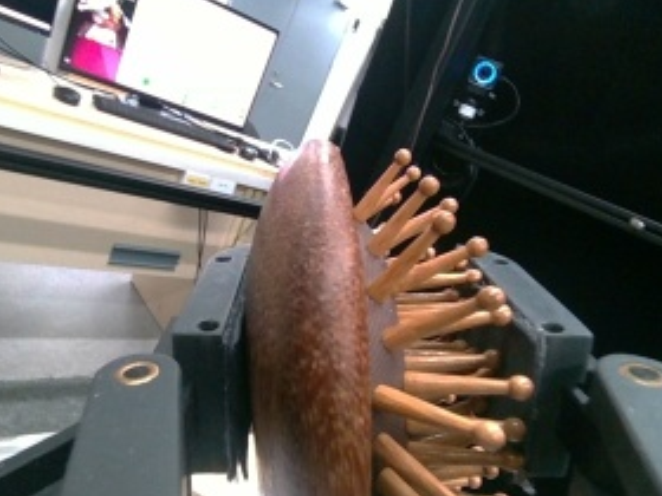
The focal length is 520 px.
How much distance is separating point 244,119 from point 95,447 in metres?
1.823

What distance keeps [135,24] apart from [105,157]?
49.7 cm

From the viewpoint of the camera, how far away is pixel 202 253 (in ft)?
5.216

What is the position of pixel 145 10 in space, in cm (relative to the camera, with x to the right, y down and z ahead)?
(-54.6, -69.6, 148.0)

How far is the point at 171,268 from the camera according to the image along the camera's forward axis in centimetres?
156.5

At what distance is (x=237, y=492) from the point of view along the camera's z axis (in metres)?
0.505

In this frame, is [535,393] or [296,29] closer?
[535,393]

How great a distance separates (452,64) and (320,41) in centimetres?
365.1

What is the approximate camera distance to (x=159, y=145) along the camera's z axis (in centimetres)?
135.0

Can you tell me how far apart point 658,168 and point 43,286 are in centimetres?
187.5

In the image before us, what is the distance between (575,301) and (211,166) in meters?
0.993

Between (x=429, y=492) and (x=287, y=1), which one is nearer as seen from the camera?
(x=429, y=492)

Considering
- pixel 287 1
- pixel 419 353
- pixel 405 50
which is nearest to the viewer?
pixel 419 353

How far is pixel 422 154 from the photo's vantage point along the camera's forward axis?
1.444 meters

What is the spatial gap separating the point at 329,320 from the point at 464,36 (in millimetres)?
1410

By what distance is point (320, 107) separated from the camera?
494.6 centimetres

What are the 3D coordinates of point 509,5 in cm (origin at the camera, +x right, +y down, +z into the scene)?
(47.0, -64.2, 139.1)

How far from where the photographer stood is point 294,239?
81 millimetres

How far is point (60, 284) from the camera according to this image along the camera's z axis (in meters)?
1.850

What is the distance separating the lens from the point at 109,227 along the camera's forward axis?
1392 millimetres

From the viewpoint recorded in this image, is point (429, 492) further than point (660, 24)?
No

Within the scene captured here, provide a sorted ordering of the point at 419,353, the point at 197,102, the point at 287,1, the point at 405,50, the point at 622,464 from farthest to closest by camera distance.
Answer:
the point at 287,1 → the point at 197,102 → the point at 405,50 → the point at 419,353 → the point at 622,464

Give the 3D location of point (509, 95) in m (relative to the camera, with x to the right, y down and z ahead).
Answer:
(0.470, -0.404, 1.392)
